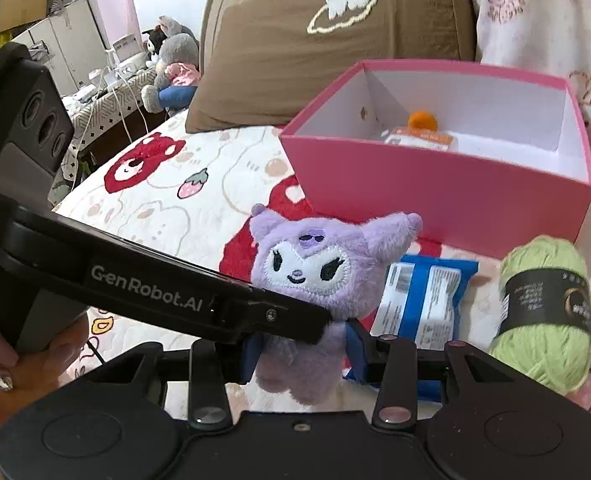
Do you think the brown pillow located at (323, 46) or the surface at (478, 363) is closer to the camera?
The surface at (478, 363)
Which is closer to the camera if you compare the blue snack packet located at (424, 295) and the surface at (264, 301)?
The surface at (264, 301)
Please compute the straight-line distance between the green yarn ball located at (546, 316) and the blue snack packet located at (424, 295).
10.1 centimeters
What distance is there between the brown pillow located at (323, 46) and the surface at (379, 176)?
31.0 centimeters
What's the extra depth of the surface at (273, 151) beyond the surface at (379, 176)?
23.5 centimeters
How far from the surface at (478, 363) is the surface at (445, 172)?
17.7 centimeters
